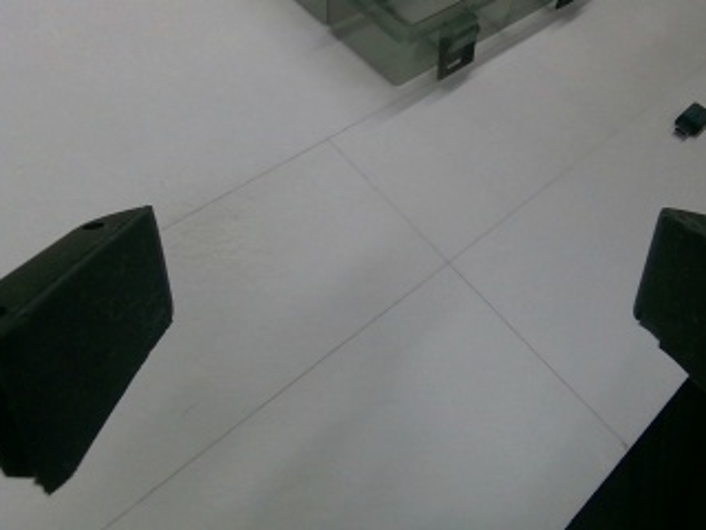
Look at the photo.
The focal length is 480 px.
3D distance between the spot at pixel x=612, y=347 and the spot at pixel x=283, y=343 - 6 in
the spot at pixel x=56, y=71 range from camera - 10 in
the spot at pixel x=323, y=416 z distance from camera - 7 in
the spot at pixel x=283, y=343 camera depth - 8 in
